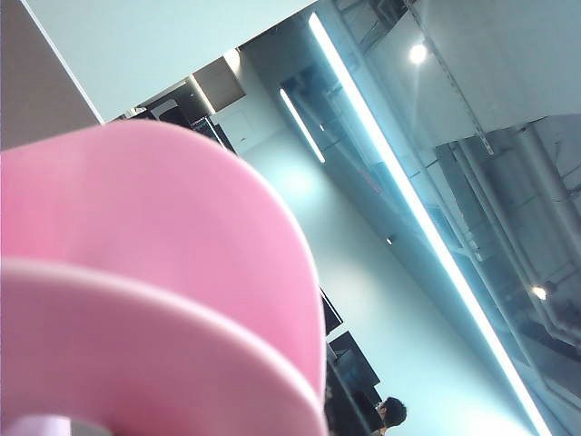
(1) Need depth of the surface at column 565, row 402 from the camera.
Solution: About 4.12 meters.
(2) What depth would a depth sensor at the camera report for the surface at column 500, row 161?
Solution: About 3.76 meters.
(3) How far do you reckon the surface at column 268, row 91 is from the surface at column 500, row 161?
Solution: About 3.97 meters.
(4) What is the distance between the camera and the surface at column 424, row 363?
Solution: About 4.94 meters.
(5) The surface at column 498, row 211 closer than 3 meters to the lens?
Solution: No.
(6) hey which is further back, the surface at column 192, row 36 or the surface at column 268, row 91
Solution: The surface at column 268, row 91.
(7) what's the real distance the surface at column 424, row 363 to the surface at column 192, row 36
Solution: About 4.41 meters.
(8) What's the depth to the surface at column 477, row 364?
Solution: About 4.92 meters.
